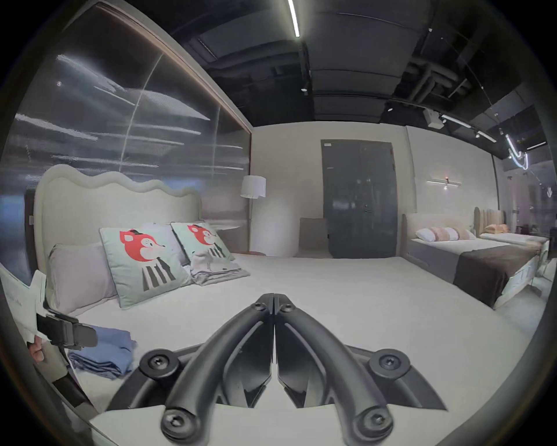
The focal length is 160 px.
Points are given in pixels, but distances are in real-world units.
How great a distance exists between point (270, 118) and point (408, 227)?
3402 millimetres

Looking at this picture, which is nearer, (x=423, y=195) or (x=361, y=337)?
(x=361, y=337)

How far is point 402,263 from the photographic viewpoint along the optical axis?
101.7 centimetres

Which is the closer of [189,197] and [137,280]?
[137,280]

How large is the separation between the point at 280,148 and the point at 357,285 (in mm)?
2864

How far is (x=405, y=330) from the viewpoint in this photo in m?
0.345

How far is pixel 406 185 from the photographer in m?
2.457

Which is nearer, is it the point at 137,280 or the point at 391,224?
the point at 137,280

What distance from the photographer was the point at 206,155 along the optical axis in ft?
5.829

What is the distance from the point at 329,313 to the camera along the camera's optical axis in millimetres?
527

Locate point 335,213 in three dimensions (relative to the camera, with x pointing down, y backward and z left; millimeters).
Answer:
(-179, -2801, -1000)

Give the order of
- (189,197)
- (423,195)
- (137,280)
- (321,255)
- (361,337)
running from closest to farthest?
(361,337) → (137,280) → (189,197) → (321,255) → (423,195)

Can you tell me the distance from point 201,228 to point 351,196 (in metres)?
2.504

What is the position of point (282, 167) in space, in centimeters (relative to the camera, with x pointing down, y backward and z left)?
(-105.4, -297.6, -6.7)

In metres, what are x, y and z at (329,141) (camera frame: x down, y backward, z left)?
(-1.548, -2.764, -0.962)

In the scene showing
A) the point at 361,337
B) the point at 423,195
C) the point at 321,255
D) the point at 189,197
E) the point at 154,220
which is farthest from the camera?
the point at 423,195

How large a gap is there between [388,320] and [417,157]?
3460 mm

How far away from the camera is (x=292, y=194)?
9.661ft

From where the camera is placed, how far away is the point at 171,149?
48.19 inches

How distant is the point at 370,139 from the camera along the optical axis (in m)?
2.578

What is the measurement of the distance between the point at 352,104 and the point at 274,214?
8.004ft

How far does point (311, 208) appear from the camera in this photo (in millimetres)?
2881

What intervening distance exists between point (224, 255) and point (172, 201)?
0.691 metres
